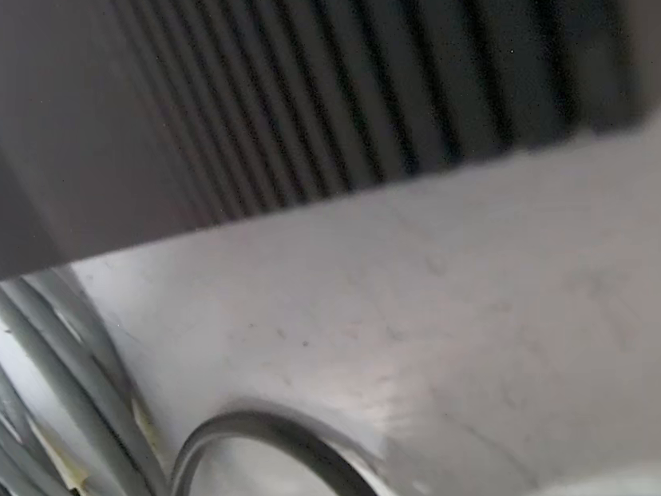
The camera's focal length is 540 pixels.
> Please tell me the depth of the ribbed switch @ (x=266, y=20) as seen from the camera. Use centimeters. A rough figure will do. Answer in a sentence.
Relative to the camera, the ribbed switch @ (x=266, y=20) sits at a depth of 4 centimeters.
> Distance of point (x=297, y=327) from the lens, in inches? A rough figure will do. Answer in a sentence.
From where the picture was taken, point (x=297, y=327) is about 4 inches away.
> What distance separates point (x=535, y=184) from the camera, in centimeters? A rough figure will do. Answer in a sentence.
The distance from the camera to point (x=535, y=184) is 6 centimeters.
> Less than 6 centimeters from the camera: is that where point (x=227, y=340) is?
no
